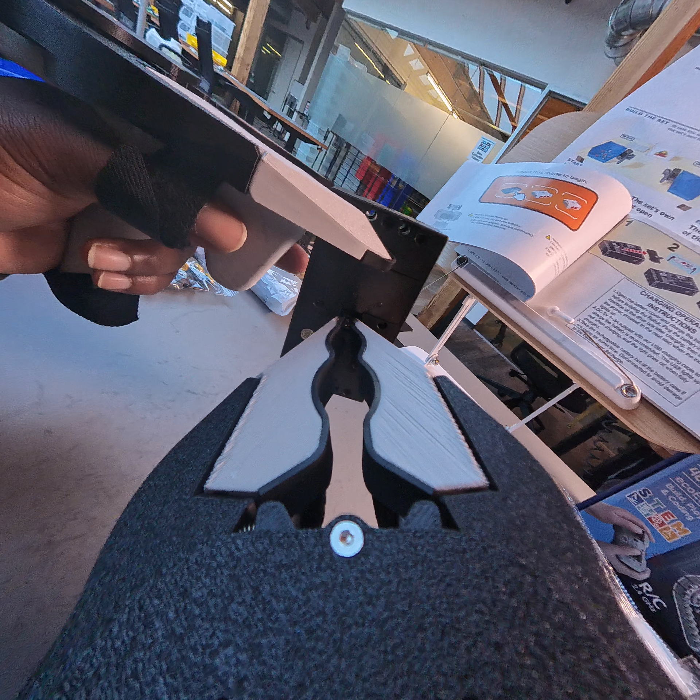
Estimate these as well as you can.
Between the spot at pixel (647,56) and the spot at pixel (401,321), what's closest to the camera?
spot at pixel (401,321)
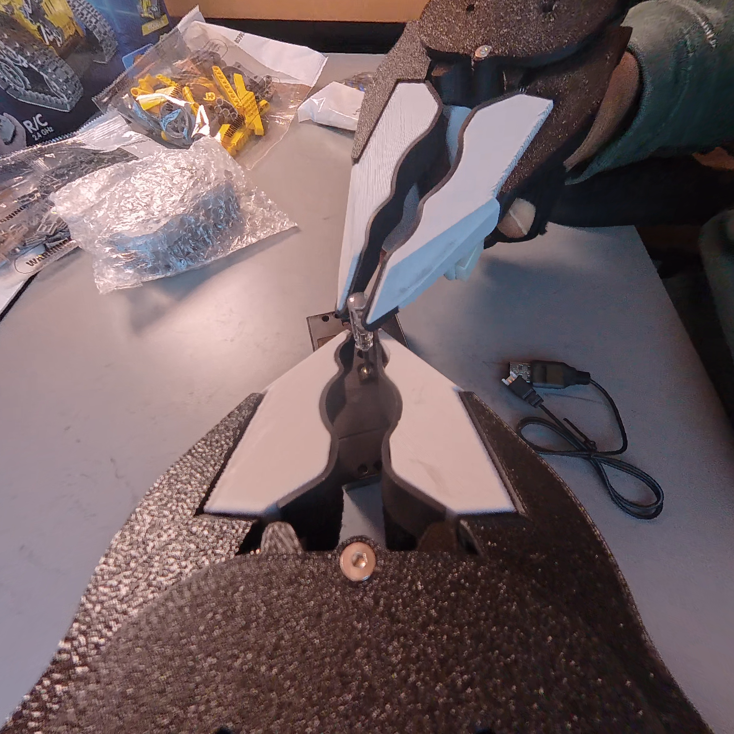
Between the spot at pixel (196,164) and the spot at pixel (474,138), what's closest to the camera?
spot at pixel (474,138)
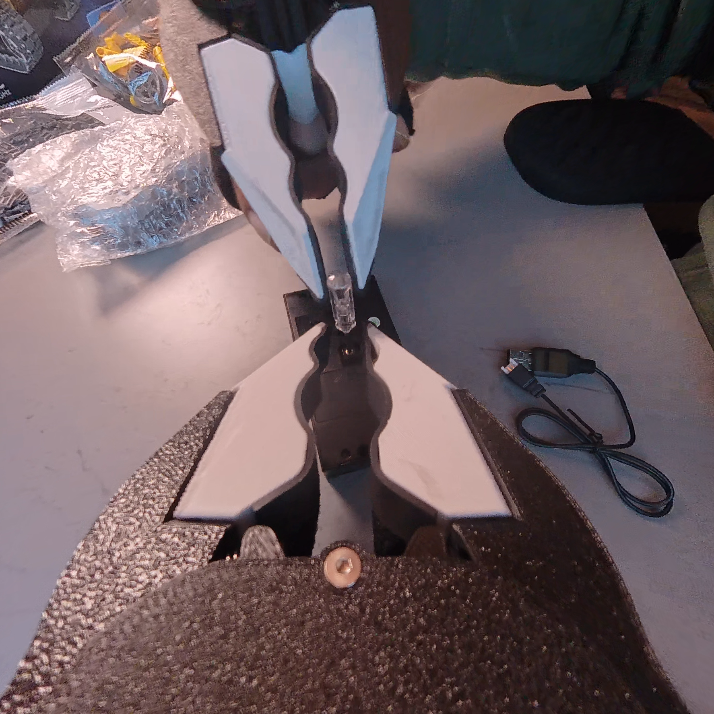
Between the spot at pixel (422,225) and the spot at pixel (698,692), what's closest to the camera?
spot at pixel (698,692)
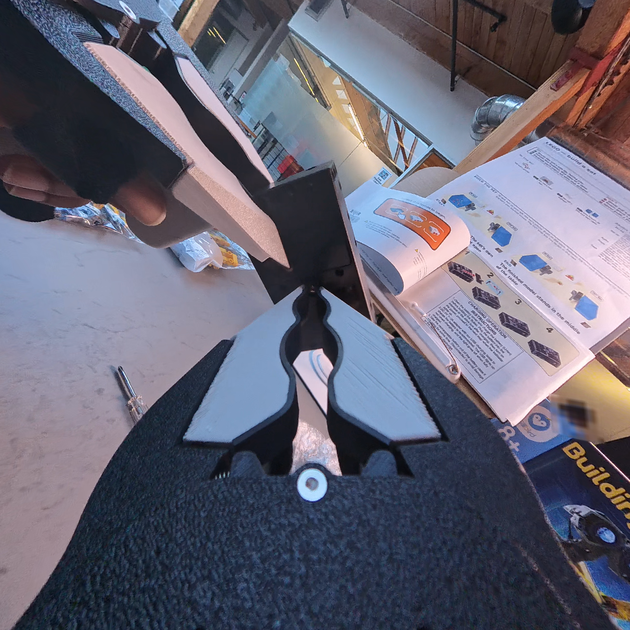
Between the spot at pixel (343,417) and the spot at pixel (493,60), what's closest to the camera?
spot at pixel (343,417)
